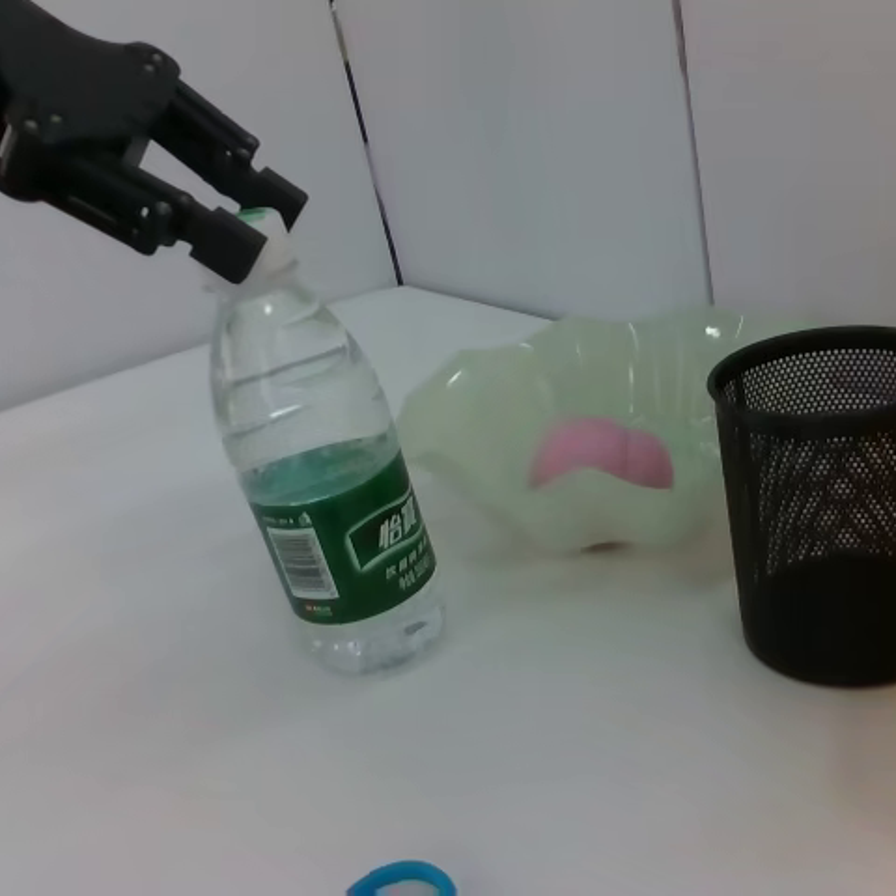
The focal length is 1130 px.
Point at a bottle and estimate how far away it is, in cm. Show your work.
Pixel: (310, 447)
Endpoints: (246, 281), (404, 664)
Size in pixels = √((404 − 246)² + (664 − 281)²) = 414 px
Physical size ≈ 15.7 cm
Distance from the camera = focal length × physical size ÷ size in pixels = 1130 × 15.7 ÷ 414 = 42.9 cm
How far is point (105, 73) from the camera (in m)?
0.39
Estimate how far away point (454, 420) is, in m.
0.57
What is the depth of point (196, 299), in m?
0.91
